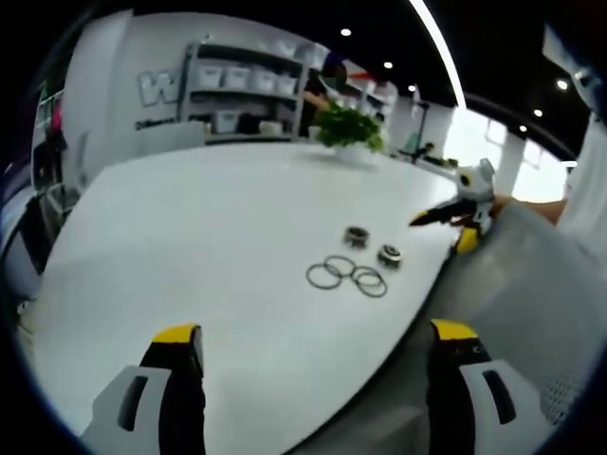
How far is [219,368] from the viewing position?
133 mm

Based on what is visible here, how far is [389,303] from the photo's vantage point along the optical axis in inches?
9.01

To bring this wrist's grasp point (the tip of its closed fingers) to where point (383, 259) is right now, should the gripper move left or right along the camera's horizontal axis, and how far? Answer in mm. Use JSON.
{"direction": "right", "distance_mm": 109}

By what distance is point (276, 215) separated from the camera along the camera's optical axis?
1.235 feet

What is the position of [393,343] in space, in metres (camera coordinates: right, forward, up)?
(0.089, 0.179, -0.119)

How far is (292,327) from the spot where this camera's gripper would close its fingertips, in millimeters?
82

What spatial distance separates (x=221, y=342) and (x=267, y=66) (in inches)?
122.45

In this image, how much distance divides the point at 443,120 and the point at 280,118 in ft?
13.337

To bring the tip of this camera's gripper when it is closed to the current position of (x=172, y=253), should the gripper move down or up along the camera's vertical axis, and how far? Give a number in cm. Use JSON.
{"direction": "up", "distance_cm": 2.9}

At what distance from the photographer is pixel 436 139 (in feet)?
12.910

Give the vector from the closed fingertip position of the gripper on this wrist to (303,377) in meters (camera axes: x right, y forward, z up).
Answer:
(-0.009, 0.026, -0.067)

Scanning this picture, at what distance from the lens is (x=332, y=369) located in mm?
151

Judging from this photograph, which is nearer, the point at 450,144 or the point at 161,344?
the point at 161,344

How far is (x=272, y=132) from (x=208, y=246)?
256.7cm

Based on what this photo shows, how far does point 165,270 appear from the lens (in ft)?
0.688

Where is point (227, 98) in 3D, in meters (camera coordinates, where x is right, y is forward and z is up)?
(-1.076, 2.036, 1.759)

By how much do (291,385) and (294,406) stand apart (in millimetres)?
20

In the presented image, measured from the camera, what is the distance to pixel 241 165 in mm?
660

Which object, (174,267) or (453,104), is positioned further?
(453,104)

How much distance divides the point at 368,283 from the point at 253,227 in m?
0.201

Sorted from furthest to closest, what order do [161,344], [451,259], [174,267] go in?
[451,259]
[174,267]
[161,344]

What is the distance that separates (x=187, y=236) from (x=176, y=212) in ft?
0.308

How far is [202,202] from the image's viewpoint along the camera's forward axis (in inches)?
14.93

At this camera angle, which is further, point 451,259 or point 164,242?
point 451,259

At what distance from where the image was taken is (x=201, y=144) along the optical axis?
1.078 meters

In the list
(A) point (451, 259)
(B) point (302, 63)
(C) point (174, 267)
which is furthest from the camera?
(B) point (302, 63)

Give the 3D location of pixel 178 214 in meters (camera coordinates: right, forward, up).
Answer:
(-0.250, 0.326, 0.035)
